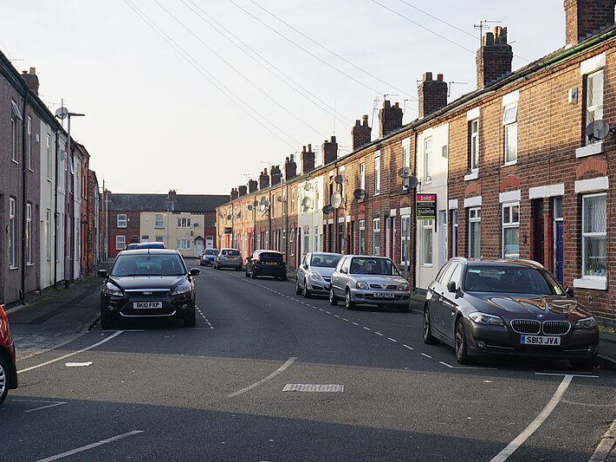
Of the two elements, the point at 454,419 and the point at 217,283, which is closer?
the point at 454,419

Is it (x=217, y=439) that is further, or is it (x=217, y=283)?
(x=217, y=283)

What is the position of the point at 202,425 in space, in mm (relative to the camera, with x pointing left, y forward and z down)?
(1015, 7779, 1863)

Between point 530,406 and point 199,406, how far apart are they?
143 inches

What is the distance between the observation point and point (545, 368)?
12154 millimetres

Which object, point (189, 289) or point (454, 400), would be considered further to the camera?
point (189, 289)

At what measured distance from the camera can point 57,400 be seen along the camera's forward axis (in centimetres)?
911

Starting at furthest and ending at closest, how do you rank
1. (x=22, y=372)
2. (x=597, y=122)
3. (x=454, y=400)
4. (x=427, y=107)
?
1. (x=427, y=107)
2. (x=597, y=122)
3. (x=22, y=372)
4. (x=454, y=400)

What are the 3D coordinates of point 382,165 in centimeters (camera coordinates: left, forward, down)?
(-335, 3660, -292)

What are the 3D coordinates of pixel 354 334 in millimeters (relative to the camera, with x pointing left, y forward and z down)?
(-962, 16724, 2121)

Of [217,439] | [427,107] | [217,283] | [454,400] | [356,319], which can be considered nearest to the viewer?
[217,439]

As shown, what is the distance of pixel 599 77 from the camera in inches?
718

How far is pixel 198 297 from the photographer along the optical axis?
2801 centimetres

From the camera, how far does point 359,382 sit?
10483mm

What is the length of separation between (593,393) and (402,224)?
23554 mm

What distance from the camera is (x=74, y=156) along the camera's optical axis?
40.5 metres

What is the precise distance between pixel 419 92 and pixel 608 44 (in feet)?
49.4

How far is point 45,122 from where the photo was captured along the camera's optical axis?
2979 cm

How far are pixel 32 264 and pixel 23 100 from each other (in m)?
5.33

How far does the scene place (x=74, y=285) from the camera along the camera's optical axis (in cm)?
3488

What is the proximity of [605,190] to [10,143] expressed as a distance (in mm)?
15527

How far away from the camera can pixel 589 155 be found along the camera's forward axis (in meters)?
18.0

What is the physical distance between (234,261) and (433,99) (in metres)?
33.4
